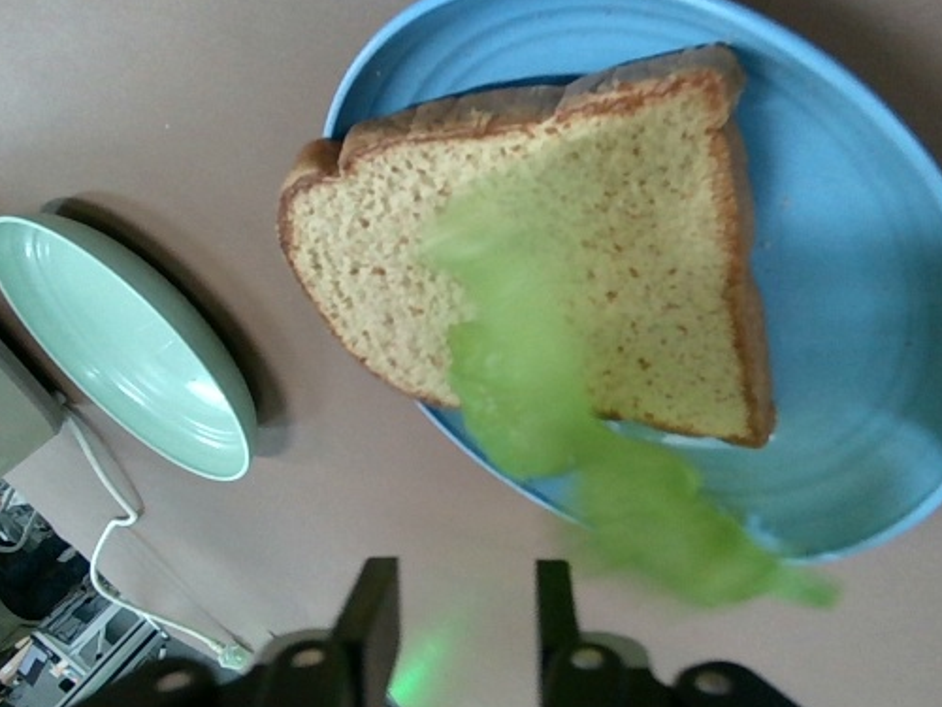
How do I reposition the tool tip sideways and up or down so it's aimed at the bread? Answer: 0.035 m to the right; 0.100 m up
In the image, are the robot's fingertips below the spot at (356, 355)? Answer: Yes
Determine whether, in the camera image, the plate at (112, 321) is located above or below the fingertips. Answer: Above
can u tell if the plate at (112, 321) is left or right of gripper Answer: Left
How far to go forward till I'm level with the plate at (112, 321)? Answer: 0.298 m
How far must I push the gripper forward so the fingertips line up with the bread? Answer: 0.014 m
